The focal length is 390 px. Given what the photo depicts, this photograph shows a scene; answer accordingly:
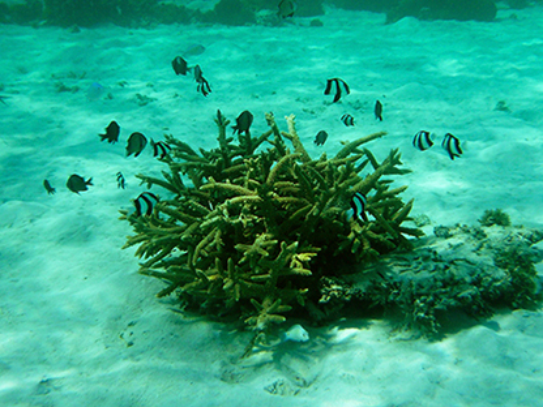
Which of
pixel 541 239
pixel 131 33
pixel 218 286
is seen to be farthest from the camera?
pixel 131 33

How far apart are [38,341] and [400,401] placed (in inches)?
106

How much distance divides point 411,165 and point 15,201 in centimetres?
597

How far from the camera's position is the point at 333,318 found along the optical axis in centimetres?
321

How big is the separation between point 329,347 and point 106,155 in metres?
5.87

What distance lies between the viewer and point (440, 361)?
8.36 feet

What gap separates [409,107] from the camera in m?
8.50

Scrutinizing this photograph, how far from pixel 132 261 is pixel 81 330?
106cm

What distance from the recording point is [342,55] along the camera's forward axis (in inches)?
472

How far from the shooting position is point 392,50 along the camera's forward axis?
12.3m

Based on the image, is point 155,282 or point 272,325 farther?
point 155,282

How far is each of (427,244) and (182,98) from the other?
7.75m

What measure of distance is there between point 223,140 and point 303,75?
7.34 m

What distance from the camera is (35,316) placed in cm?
356

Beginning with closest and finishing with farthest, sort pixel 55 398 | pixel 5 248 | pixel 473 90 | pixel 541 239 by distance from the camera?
pixel 55 398 → pixel 541 239 → pixel 5 248 → pixel 473 90

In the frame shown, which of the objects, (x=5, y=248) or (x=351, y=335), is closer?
(x=351, y=335)

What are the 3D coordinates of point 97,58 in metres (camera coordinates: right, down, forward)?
(-5.65, -4.75, 12.55)

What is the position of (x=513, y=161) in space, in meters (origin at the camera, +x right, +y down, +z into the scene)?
(3.87, -0.68, 6.00)

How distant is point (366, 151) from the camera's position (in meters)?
3.63

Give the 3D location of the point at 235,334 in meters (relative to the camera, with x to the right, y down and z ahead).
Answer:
(-0.27, 1.01, 3.14)

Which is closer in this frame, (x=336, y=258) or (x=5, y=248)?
(x=336, y=258)

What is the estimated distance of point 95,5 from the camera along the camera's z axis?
15.9 m

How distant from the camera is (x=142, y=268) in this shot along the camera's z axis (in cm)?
362
